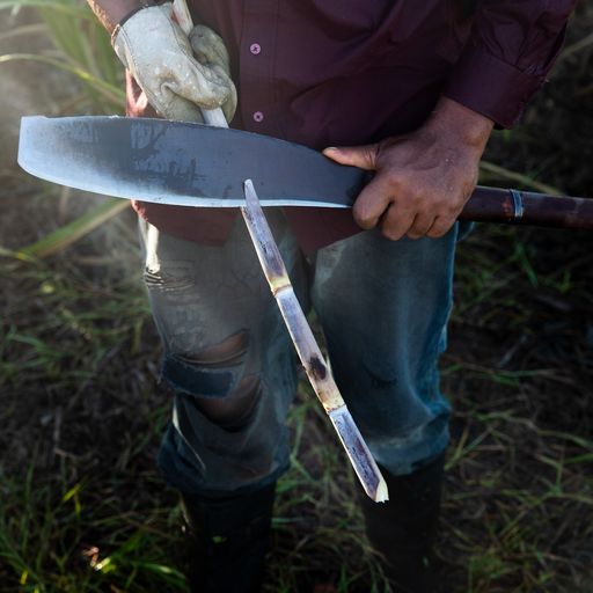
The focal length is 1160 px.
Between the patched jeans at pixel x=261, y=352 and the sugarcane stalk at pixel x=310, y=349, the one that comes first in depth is the sugarcane stalk.
